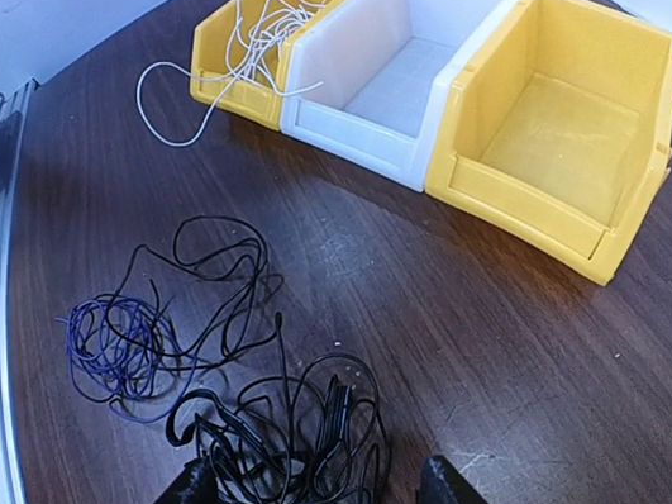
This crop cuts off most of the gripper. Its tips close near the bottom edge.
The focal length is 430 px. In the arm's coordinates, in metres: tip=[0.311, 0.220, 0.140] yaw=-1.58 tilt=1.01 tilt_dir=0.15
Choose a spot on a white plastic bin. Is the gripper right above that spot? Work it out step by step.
White plastic bin: pixel (387, 55)
Spot straight below the gripper: (382, 488)
Gap right in the image ≈ 0.042 m
Gap up in the image ≈ 0.327 m
Image right, in the arm's axes = (cos(yaw), sin(yaw)) = (cos(-1.58), sin(-1.58)) = (-0.009, -1.000)
Image up, in the arm's axes = (-sin(yaw), cos(yaw)) = (1.000, -0.009)
Move = gap right · image right + gap up · image up = 0.042 · (-0.009, -1.000) + 0.327 · (1.000, -0.009) = (0.327, -0.045) m
New position = tip + move = (0.311, 0.220) + (0.327, -0.045) = (0.638, 0.175) m
Distance to move = √(0.327² + (-0.045)²) = 0.330 m
Lined up (within 0.02 m)? 0.330 ≥ 0.02, so no
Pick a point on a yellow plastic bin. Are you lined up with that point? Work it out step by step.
Yellow plastic bin: pixel (553, 150)
Spot straight below the gripper: (382, 488)
Gap right in the image ≈ 0.143 m
Gap up in the image ≈ 0.197 m
Image right, in the arm's axes = (cos(yaw), sin(yaw)) = (cos(-1.58), sin(-1.58)) = (-0.009, -1.000)
Image up, in the arm's axes = (-sin(yaw), cos(yaw)) = (1.000, -0.009)
Move = gap right · image right + gap up · image up = 0.143 · (-0.009, -1.000) + 0.197 · (1.000, -0.009) = (0.196, -0.145) m
New position = tip + move = (0.311, 0.220) + (0.196, -0.145) = (0.507, 0.075) m
Distance to move = √(0.196² + (-0.145)²) = 0.244 m
Lined up (within 0.02 m)? 0.244 ≥ 0.02, so no
